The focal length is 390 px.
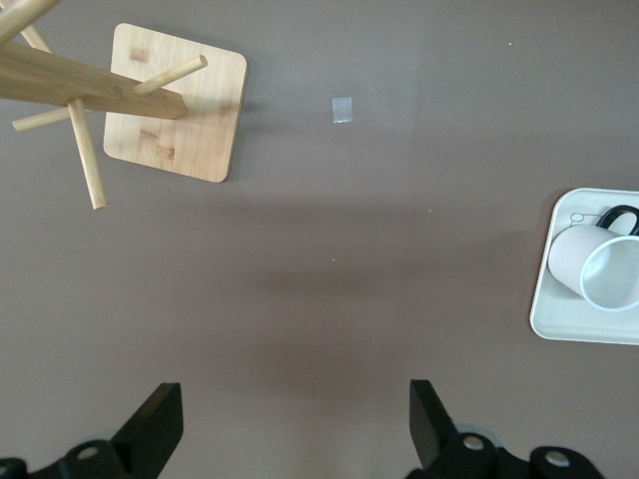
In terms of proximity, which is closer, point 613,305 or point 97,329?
point 613,305

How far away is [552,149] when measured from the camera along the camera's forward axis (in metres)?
0.500

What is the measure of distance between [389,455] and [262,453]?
20.8 centimetres

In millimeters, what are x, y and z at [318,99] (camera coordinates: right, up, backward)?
(-6, 182, -486)

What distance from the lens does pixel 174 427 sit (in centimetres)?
14.3

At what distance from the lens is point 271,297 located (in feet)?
1.820

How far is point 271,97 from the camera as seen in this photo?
485 mm

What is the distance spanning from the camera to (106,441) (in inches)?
4.32

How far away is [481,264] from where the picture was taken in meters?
0.541

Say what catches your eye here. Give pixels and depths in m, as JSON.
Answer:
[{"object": "rack", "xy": [176, 105], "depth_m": 0.450}]

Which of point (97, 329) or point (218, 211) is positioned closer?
point (218, 211)

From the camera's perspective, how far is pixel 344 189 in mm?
515

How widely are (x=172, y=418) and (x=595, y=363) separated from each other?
2.143ft

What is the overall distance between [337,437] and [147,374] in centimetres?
31.4

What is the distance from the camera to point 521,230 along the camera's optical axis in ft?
1.733

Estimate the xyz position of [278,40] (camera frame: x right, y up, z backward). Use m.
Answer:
(-0.054, 0.248, -0.468)

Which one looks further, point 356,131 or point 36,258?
point 36,258

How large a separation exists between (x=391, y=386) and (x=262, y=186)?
1.175 ft
